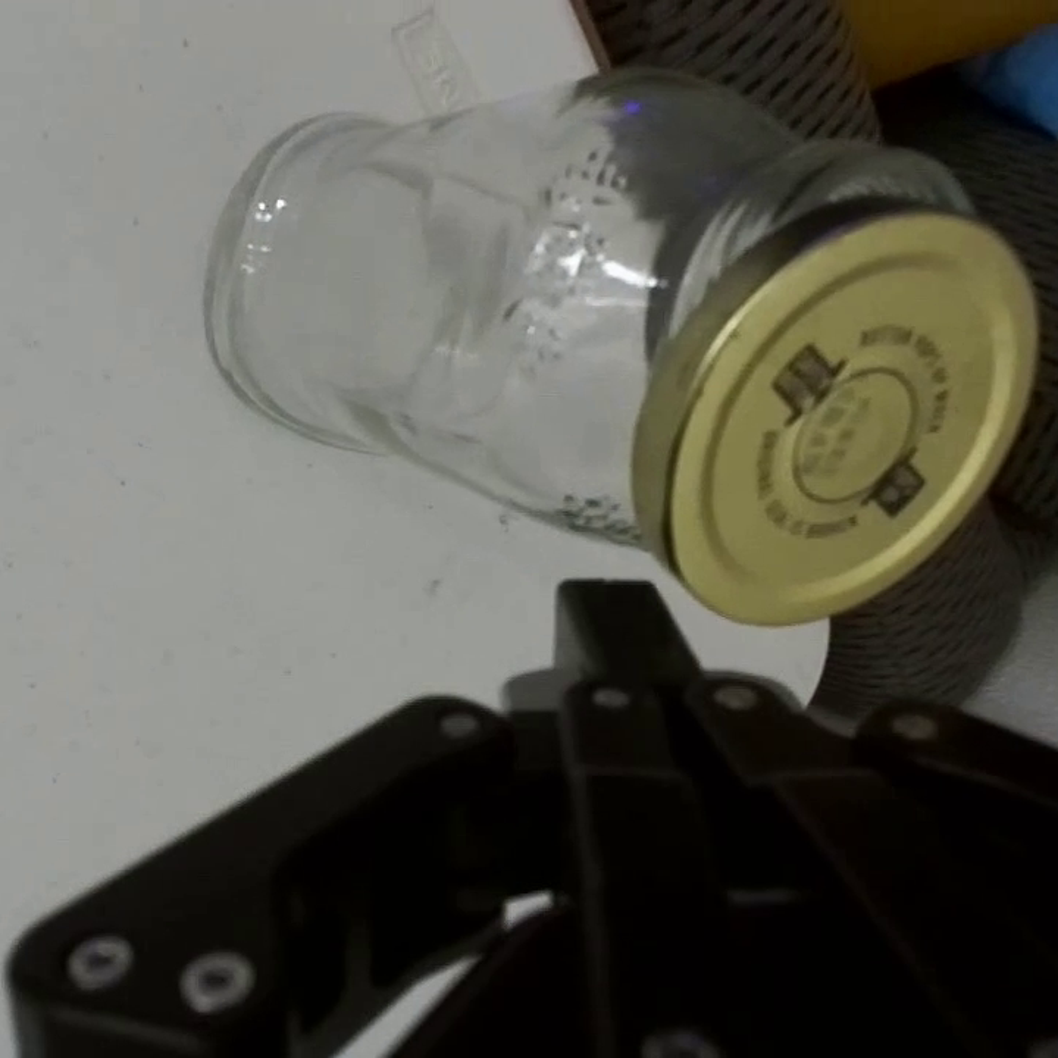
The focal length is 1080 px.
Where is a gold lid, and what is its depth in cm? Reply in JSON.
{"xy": [835, 416], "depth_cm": 15.5}
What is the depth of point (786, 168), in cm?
15.6
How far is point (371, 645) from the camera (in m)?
0.340
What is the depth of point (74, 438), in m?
0.273
